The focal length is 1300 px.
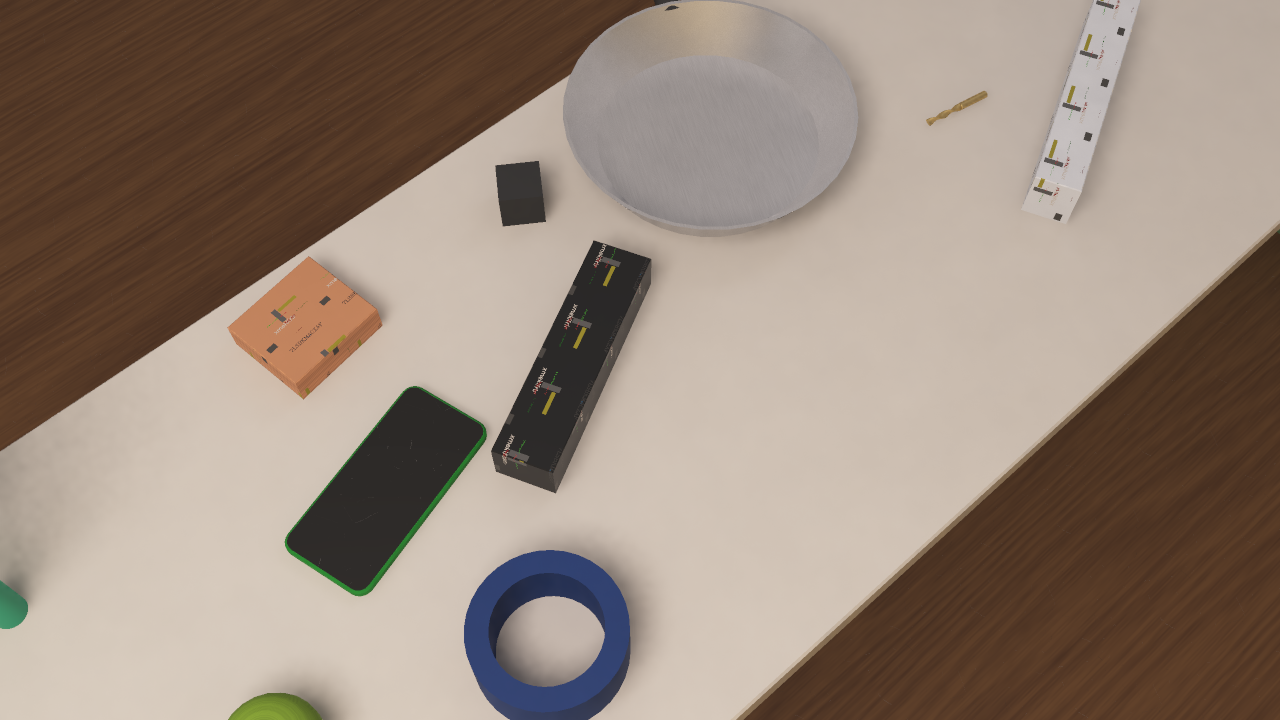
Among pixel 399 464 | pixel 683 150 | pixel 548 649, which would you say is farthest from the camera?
pixel 683 150

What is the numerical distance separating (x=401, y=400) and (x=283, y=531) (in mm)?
127

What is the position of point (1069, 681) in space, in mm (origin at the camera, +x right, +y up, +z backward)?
(556, -416, -1686)

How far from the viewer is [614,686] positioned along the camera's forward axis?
85.2 cm

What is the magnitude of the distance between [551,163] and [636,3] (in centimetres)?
125.4

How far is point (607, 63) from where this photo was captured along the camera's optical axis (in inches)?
43.50

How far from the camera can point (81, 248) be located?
2.01 meters

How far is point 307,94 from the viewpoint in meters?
2.16

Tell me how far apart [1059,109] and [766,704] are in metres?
0.91

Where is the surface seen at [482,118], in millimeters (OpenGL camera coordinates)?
(-258, 396, -2133)

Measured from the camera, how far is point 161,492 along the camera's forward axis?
3.100 ft

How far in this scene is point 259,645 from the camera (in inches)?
35.05

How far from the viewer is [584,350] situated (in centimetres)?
95.8

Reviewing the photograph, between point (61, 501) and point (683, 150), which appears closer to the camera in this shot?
point (61, 501)

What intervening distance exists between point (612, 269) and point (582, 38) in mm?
1316

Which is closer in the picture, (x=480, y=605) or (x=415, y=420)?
(x=480, y=605)

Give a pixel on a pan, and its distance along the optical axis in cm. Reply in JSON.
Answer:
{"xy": [710, 115], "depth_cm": 110.6}

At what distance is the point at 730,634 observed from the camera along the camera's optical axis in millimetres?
893
